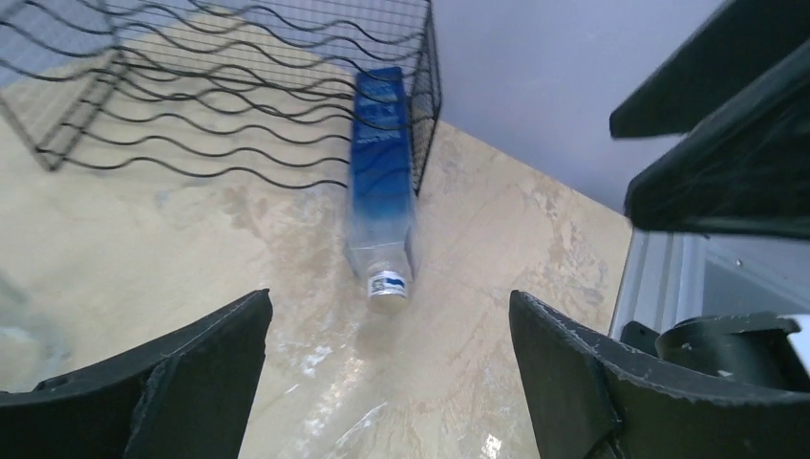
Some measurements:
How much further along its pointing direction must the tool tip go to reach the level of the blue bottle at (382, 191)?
Something like 19.4 cm.
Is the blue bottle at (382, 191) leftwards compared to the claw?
Yes
